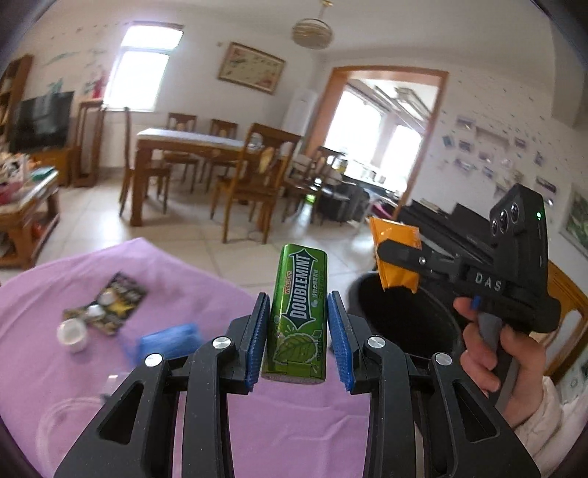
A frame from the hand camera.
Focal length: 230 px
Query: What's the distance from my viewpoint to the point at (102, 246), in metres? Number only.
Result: 1.27
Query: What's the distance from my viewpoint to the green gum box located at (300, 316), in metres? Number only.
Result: 0.13
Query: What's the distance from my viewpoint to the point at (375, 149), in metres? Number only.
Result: 4.58
